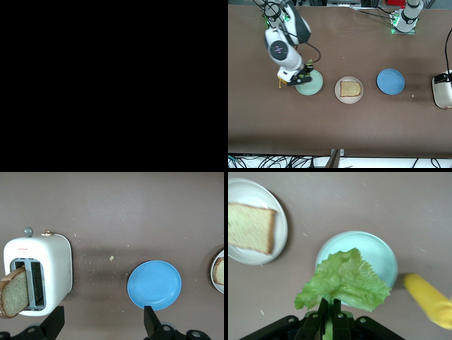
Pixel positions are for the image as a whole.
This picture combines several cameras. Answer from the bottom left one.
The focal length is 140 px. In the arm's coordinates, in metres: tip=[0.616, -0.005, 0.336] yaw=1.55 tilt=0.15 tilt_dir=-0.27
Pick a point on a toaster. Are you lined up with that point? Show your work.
Toaster: at (52, 263)
Spot straight below the gripper: (113, 252)
Gap right in the picture ≈ -0.156 m
Gap up in the picture ≈ 0.003 m
Picture right, in the arm's axes = (cos(yaw), sin(yaw)) = (cos(1.55), sin(1.55)) = (0.021, 1.000)
Picture up, in the arm's axes = (-sin(yaw), cos(yaw)) = (-1.000, 0.021)
Move = gap right × picture right + gap up × picture up = -0.156 × (0.021, 1.000) + 0.003 × (-1.000, 0.021) = (-0.006, -0.156) m
Goal = tip + move = (0.616, -0.005) + (-0.006, -0.156) = (0.610, -0.161) m
Length of the move = √((-0.006)² + (-0.156)²) = 0.156 m
Lined up (within 0.02 m)? 0.156 ≥ 0.02, so no
